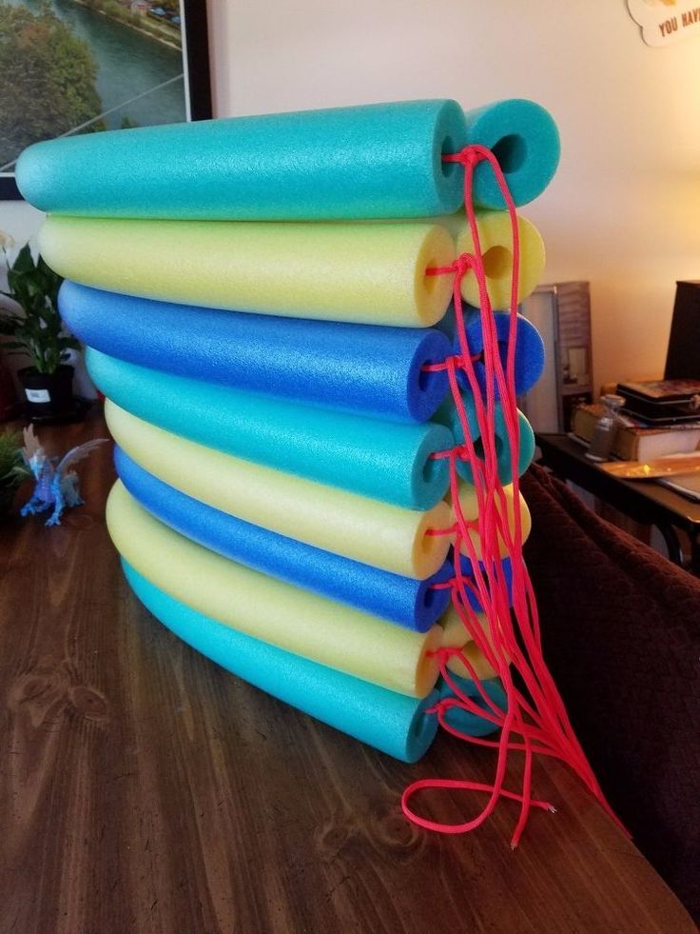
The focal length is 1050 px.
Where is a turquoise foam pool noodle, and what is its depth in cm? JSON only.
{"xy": [294, 165], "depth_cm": 63.8}
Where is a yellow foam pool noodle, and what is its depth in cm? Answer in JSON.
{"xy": [262, 267], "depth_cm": 68.0}
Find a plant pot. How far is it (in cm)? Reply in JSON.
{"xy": [48, 392], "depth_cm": 156.7}
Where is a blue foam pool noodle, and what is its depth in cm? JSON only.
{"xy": [267, 352], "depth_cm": 69.5}
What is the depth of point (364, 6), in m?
1.701
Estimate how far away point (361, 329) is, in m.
0.664
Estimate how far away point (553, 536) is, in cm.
99.4
